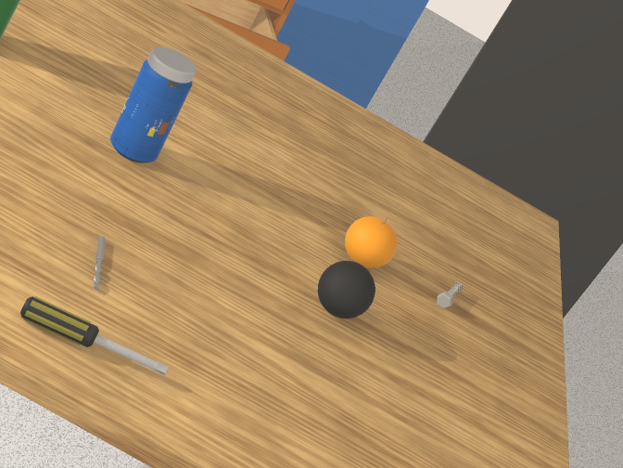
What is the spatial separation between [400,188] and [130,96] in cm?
50.2

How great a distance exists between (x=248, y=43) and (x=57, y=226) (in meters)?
0.768

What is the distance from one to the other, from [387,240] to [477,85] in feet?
4.012

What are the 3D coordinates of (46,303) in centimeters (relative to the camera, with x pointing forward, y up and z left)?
(89.0, -6.2, 23.9)

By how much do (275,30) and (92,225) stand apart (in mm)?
1128

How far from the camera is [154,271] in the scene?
1.043 m

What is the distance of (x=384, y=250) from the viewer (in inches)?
48.50

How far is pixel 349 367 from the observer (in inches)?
42.26

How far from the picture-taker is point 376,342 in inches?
44.86

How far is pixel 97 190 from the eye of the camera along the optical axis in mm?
1114

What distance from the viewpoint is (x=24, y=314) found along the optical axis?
2.886 ft

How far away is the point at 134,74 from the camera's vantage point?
1.395m

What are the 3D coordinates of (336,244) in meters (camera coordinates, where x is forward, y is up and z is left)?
(1.280, -0.014, -0.033)

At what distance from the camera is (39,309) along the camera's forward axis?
2.889 feet

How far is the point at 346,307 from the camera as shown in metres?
1.106

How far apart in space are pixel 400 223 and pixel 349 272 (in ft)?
1.085

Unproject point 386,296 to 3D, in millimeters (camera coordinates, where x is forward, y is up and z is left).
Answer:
(1233, -79, -94)

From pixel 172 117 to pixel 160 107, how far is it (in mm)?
26
